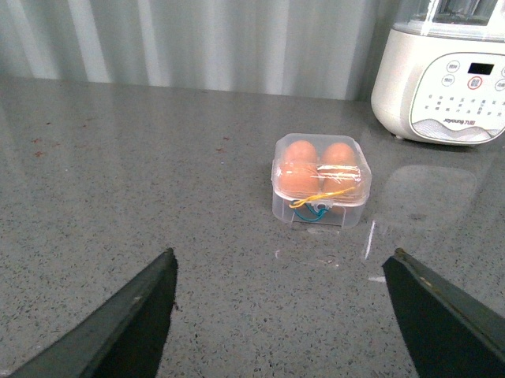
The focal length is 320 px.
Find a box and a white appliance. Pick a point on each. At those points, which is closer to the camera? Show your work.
Box: at (321, 175), depth ≈ 31.8 cm
White appliance: at (439, 92), depth ≈ 46.5 cm
Comparison: 31.8 < 46.5
Closer: box
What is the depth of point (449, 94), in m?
0.46
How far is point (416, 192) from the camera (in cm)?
40.3
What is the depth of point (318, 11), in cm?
66.5
